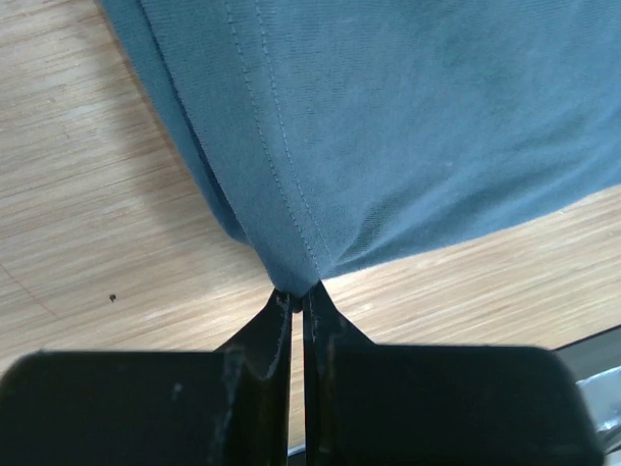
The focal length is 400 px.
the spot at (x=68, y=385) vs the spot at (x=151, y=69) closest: the spot at (x=68, y=385)
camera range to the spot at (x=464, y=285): 202 mm
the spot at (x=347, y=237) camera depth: 142 mm
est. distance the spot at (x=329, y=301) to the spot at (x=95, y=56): 83 mm
